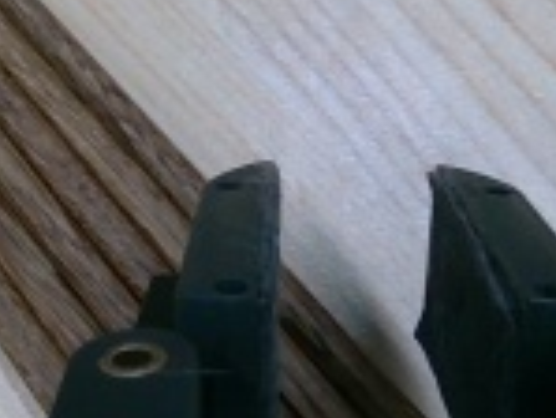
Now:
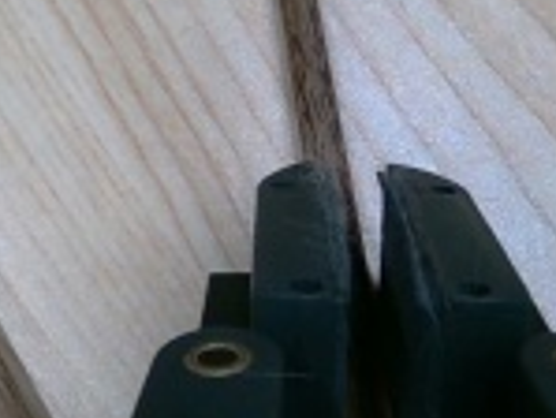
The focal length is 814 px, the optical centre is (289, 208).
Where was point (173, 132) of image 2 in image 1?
[335, 77]
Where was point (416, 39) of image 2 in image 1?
out of view
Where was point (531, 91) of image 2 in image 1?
out of view
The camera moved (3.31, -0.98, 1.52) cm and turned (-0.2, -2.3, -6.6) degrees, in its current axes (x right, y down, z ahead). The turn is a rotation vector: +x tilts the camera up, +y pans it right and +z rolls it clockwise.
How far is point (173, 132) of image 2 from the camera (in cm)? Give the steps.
In image 1: (335, 77)
Lens distortion: small
Corrected for the turn = (335, 77) rotated by (0.2, 2.3, 6.6) degrees = (383, 82)
Shift in x = 383 - 173 = 210 px
Pixels from centre = 383 - 289 = 94 px
Depth = (focal length · move right - pixels from centre · move ahead) / shift = (814 · 3.31 - 94 · 1.52) / 210 = (2694.34 - 142.88) / 210 = 2551.46 / 210 = 12.1 cm
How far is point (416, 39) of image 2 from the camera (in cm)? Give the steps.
In image 1: out of view, so can't triangulate
Depth ≈ 12.9 cm
